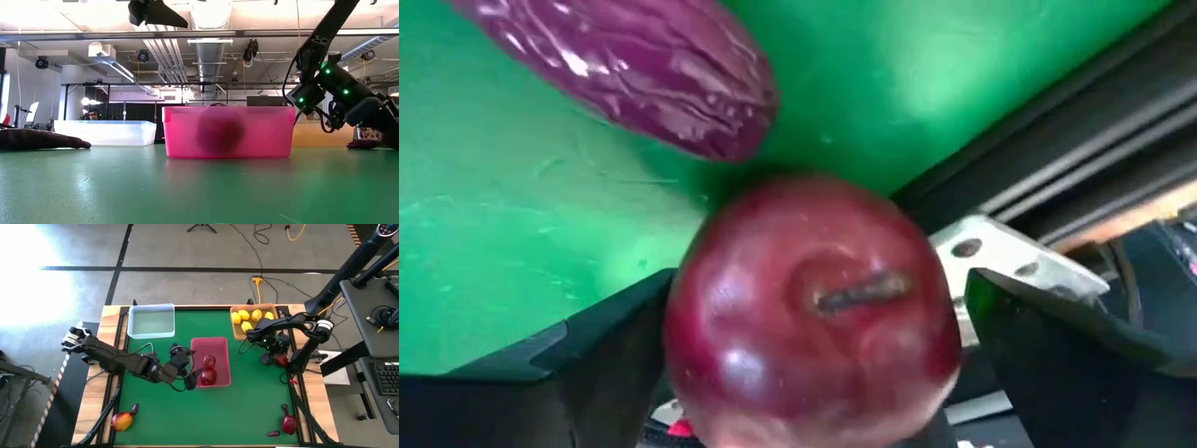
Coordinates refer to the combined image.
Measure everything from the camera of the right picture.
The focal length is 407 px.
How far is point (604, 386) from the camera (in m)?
0.071
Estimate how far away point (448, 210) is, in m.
0.097
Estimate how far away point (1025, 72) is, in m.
0.098
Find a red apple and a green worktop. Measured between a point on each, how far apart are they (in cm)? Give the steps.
Red apple: at (817, 330), depth ~ 7.7 cm
Green worktop: at (511, 224), depth ~ 10.6 cm
Gap across the image ~ 8.1 cm
Depth gap = 10.6 - 7.7 = 2.9 cm
Distance = sqrt(gap across the image**2 + depth gap**2) = sqrt(8.1**2 + 2.9**2) = 8.6 cm
